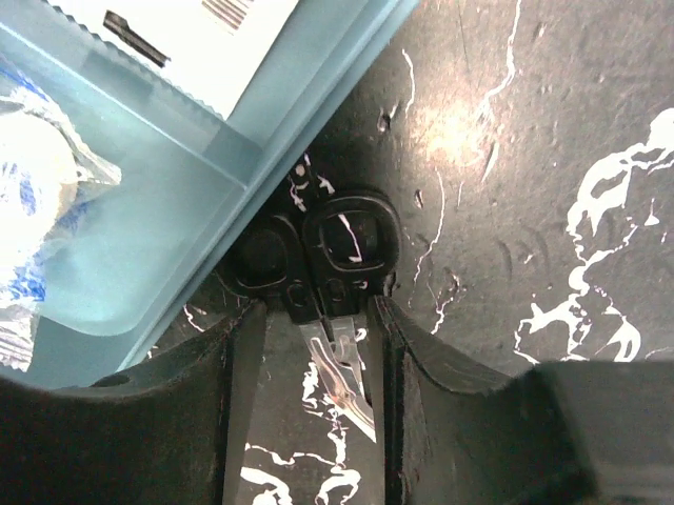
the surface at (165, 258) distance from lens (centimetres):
13.8
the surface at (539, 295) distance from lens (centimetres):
15.0
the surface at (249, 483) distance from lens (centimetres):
22.0
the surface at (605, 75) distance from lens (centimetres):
10.8
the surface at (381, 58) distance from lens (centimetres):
10.6
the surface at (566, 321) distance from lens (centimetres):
15.7
